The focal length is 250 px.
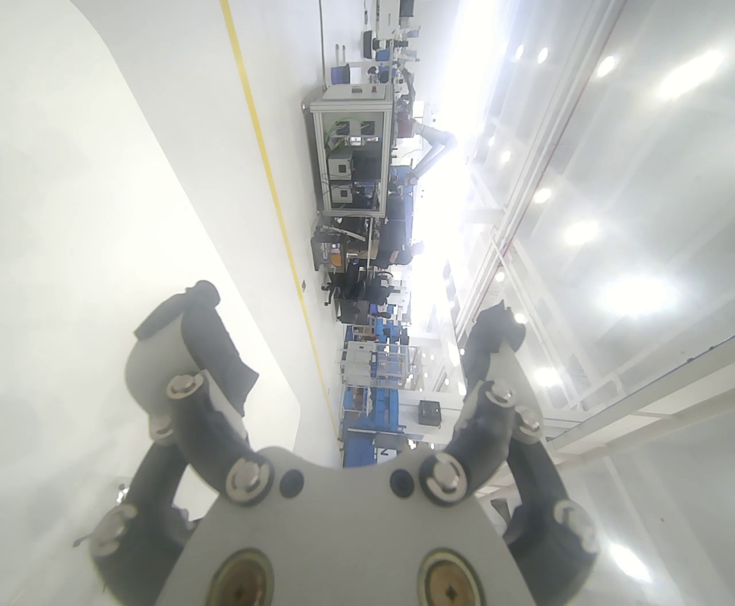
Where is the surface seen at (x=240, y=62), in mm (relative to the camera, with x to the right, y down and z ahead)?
(-679, -1433, 1538)

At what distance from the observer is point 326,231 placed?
127.89 inches

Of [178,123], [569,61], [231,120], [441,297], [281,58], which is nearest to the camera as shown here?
[178,123]

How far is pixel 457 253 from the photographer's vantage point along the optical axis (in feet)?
22.323

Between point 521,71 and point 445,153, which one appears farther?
point 521,71

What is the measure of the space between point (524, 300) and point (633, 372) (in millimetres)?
1953

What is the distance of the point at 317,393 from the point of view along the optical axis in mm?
3725

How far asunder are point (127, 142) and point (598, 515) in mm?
6320

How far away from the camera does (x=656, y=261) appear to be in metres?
3.369

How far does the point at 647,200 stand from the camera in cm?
347.8

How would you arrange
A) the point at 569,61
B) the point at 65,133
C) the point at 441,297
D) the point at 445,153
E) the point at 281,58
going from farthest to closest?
the point at 441,297, the point at 569,61, the point at 445,153, the point at 281,58, the point at 65,133

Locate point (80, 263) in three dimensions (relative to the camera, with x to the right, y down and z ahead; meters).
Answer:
(-0.239, -0.033, 0.224)

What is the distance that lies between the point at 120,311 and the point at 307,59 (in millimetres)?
3395

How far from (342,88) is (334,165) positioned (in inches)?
31.48

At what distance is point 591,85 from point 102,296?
22.437 feet

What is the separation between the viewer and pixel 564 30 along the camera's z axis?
452.3cm

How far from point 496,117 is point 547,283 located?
407.4 cm

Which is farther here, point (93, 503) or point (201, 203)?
point (201, 203)

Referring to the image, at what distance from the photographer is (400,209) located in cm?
347.9

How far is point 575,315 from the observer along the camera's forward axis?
444.6 centimetres

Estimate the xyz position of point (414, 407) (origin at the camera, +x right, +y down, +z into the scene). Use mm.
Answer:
(1329, 2317, 5593)

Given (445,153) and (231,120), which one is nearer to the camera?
(231,120)

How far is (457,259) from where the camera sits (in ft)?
22.377
